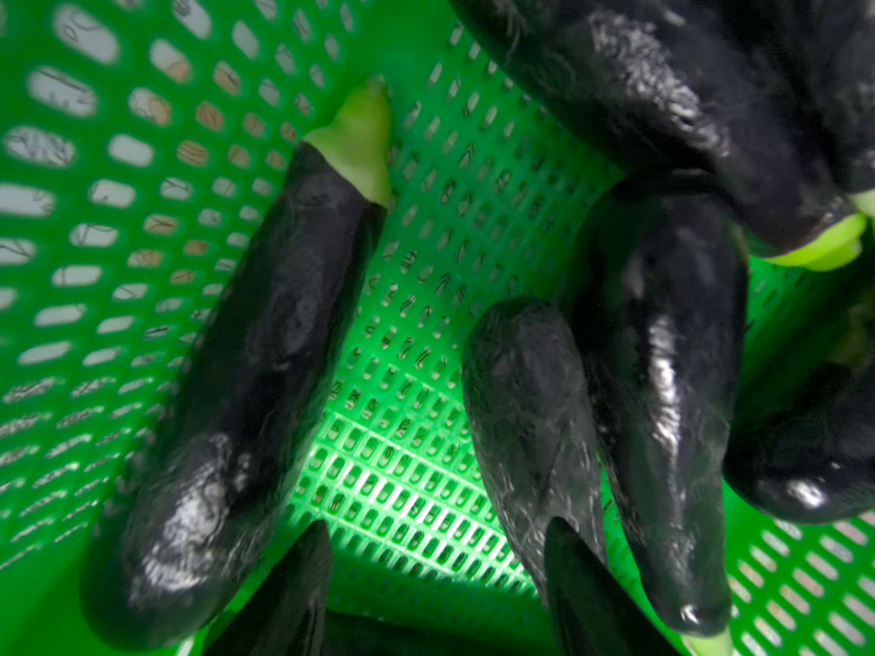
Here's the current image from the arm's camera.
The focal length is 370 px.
Q1. How far from the camera would you say the glossy dark purple eggplant at column 641, row 71 is?
[a] 0.182 m
[b] 0.120 m
[c] 0.052 m
[d] 0.079 m
A1. d

Q2. How far from the camera would you say the dark long eggplant at column 659, row 312 is?
[a] 0.042 m
[b] 0.085 m
A2. b

Q3. How far from the camera would you say the basket at column 105, row 126 is?
[a] 0.087 m
[b] 0.058 m
A3. b

Q4. What's the left-right separation from the fingertips to the basket at column 105, row 126?
[a] right 0.052 m
[b] left 0.052 m
A4. b

Q5. Left or right: where is the glossy dark purple eggplant at column 641, row 71 relative to the jaws?
[a] left
[b] right
A5. b

Q6. For the hand to aim right at the dark long eggplant at column 659, row 312, up or down according to its camera?
[a] down
[b] up
A6. b

Q7. Does the dark long eggplant at column 659, row 312 lie left or right of the jaws?
[a] right
[b] left
A7. a

Q8. For the glossy dark purple eggplant at column 641, row 71, give the up-or-down offset from the gripper's boresight in the wrist image.
[a] down 0.098 m
[b] up 0.098 m
A8. b

